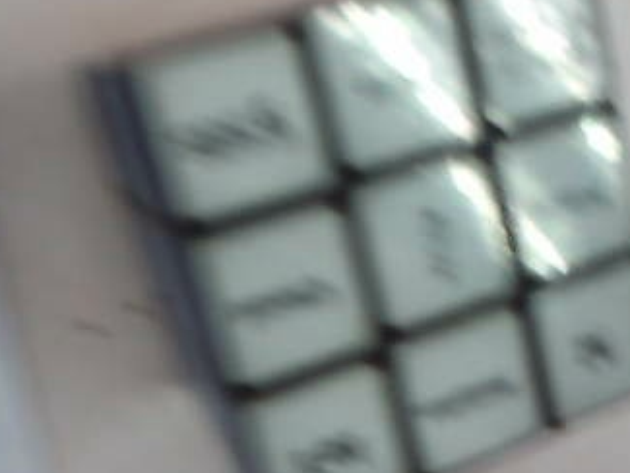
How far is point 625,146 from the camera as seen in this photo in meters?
0.178

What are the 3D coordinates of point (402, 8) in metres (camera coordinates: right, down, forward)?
(0.010, -0.025, 0.095)

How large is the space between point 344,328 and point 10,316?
6.8 cm

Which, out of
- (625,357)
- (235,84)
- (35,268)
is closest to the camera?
(235,84)

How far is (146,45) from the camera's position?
142mm

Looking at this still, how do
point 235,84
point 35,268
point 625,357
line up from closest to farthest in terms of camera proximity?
point 235,84, point 625,357, point 35,268

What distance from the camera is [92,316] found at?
0.489ft

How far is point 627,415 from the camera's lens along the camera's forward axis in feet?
0.631

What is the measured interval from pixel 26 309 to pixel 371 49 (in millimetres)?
80

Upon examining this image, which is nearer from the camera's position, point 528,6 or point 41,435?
point 528,6

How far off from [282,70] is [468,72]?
22 millimetres

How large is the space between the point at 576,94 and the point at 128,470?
3.96 inches

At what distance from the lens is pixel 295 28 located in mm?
92

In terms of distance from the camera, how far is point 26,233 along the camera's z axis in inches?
5.60

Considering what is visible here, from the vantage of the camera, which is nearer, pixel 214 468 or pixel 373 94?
pixel 373 94

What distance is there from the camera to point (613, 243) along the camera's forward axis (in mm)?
111

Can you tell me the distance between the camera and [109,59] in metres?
0.140

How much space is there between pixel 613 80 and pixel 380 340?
0.321 ft

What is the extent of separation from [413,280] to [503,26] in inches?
1.22

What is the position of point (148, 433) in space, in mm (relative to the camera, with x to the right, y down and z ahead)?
(-29, 34, 157)

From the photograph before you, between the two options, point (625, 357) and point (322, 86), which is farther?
point (625, 357)

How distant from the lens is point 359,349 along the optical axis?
0.102 m

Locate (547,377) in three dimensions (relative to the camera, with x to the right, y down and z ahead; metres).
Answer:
(0.029, 0.017, 0.112)
